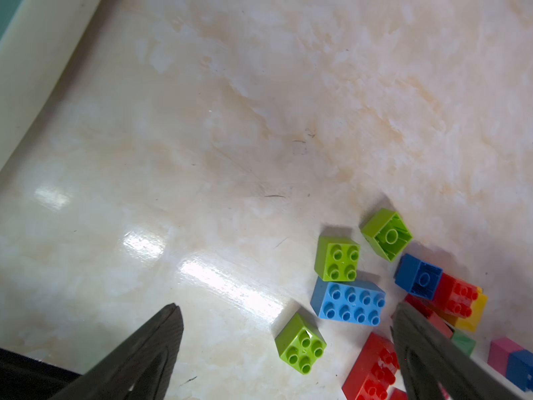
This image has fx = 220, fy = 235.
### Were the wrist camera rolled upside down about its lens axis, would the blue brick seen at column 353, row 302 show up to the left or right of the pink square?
right

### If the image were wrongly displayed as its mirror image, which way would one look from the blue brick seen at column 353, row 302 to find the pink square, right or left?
left

